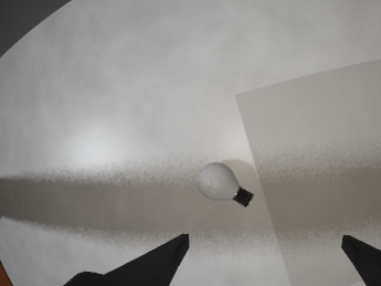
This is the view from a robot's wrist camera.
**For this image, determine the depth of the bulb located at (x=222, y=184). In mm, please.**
229 mm

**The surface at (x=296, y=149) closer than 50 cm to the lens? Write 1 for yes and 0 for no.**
1

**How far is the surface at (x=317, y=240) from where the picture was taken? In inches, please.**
9.5 in

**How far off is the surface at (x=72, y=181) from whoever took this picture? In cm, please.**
31.0 cm

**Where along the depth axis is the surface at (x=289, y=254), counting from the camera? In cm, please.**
24.9 cm

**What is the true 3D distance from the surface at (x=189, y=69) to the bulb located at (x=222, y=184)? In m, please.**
0.129 m

